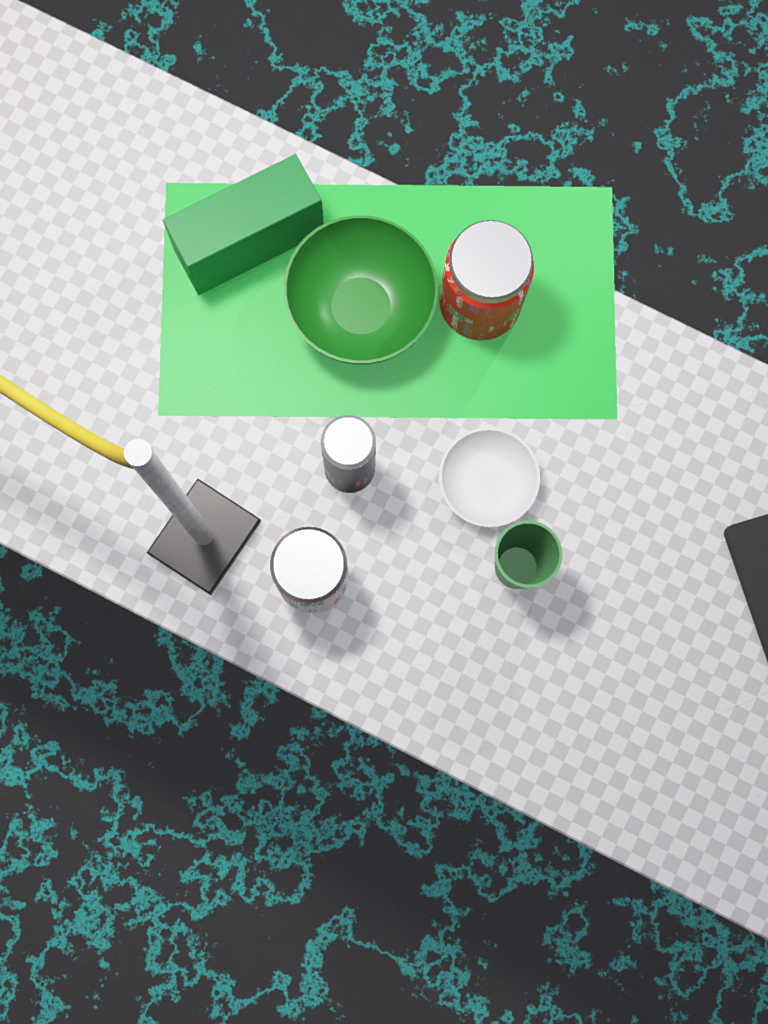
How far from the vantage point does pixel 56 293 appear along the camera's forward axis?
1.435m

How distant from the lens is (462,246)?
131.1 centimetres

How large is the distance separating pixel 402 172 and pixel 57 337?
0.981 metres

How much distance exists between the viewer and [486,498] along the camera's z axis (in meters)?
1.401

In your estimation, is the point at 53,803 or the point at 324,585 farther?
the point at 53,803

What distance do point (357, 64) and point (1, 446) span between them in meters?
1.168

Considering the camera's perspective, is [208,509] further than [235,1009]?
No

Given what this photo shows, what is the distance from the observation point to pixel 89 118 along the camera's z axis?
57.83 inches

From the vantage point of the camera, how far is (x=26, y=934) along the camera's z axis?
203.6cm

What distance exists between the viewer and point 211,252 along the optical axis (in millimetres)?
1351

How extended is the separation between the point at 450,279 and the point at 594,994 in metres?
1.219

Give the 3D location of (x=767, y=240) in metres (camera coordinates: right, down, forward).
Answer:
(0.638, -0.452, 2.238)

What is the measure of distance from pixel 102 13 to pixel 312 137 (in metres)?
0.422

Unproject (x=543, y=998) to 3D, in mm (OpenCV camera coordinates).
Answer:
(241, 735, 2032)

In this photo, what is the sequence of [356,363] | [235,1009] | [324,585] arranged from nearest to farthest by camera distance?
[324,585]
[356,363]
[235,1009]

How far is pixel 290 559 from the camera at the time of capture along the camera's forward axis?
1281 mm

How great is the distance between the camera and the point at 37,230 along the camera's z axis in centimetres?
144.7

